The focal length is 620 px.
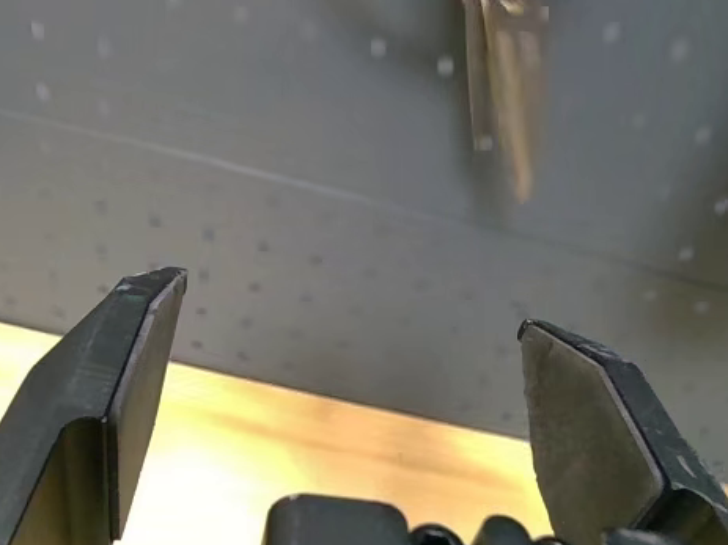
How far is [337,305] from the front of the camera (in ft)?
0.930

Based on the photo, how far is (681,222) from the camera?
9.78 inches

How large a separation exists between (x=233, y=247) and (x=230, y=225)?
0.037ft

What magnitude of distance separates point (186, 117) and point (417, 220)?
9.8 centimetres

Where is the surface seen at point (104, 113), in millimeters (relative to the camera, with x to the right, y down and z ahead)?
(-99, -60, 230)

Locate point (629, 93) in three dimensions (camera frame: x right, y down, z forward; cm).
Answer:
(8.9, -6.0, 21.7)

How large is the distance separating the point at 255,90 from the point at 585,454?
17.0cm

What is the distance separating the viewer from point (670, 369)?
0.979ft

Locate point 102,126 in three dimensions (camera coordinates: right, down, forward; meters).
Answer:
(-0.101, -0.056, 0.233)

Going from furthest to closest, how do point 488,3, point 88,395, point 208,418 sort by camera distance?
point 208,418
point 488,3
point 88,395

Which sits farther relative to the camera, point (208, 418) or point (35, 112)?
point (208, 418)

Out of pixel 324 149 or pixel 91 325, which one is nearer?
pixel 91 325

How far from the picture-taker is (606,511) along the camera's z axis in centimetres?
9.4

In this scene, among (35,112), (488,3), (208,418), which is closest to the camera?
(488,3)

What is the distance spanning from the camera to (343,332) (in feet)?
0.965

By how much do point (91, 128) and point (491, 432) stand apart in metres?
0.242

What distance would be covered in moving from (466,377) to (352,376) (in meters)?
0.056

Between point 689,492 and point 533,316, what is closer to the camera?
point 689,492

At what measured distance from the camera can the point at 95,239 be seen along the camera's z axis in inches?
10.51

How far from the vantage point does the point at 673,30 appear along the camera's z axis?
20.4 cm

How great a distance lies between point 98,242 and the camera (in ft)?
0.879

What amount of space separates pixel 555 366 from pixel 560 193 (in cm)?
14.1

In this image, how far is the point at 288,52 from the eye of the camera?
0.699 feet
